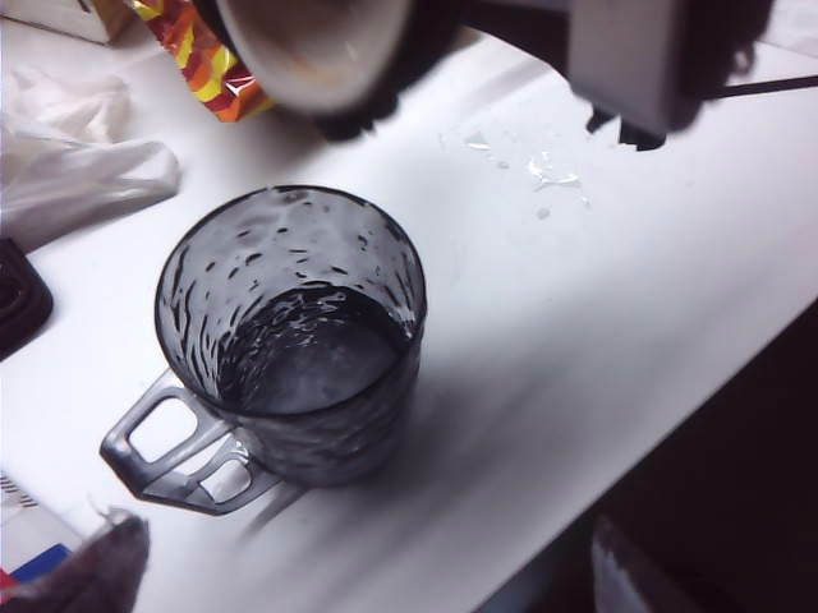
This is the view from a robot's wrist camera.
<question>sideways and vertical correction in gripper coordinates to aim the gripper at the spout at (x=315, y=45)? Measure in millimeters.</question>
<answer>left 11 millimeters, then up 69 millimeters</answer>
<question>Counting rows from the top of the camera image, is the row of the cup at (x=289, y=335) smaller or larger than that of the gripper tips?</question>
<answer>smaller</answer>
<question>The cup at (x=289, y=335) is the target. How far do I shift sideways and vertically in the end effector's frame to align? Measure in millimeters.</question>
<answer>left 47 millimeters, then down 48 millimeters</answer>
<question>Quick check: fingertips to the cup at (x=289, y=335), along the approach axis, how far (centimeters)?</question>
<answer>14.1 centimeters</answer>
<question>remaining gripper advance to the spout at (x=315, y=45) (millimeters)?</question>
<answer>53 millimeters</answer>
